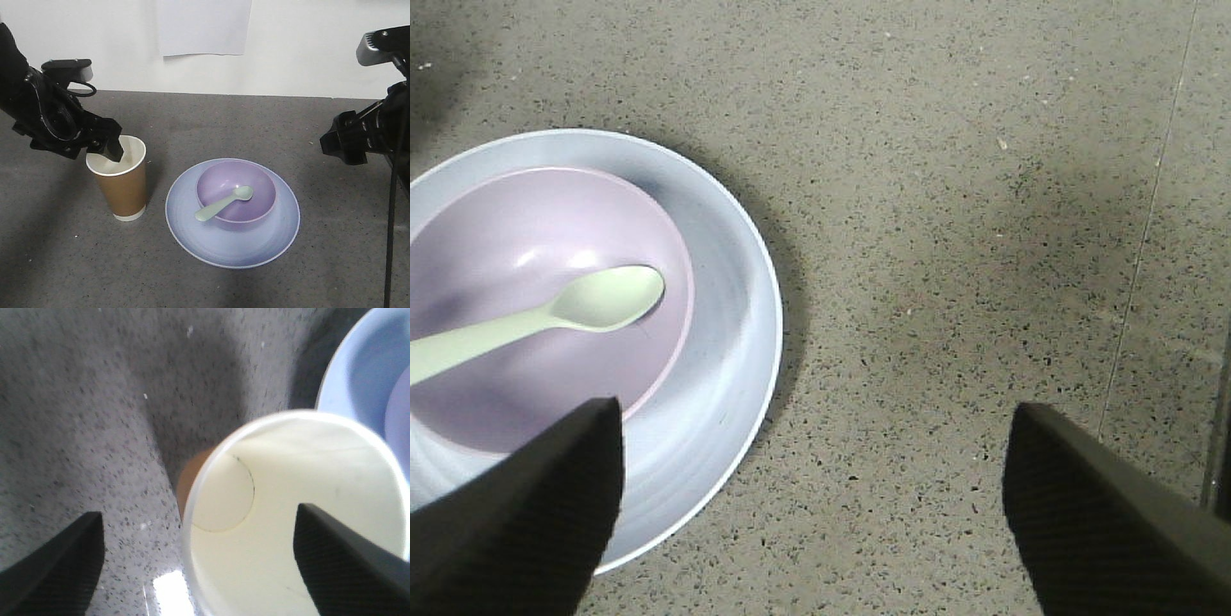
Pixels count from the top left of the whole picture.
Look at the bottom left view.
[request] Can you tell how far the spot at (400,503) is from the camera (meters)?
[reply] 0.122 meters.
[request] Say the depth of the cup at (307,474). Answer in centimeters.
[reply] 16.2 centimeters.
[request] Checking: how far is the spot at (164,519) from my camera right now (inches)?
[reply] 9.2 inches.
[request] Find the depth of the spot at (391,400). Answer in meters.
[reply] 0.232 meters.
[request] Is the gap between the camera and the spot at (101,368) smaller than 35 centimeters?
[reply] Yes.
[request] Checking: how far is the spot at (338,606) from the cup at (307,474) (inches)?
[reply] 3.4 inches.
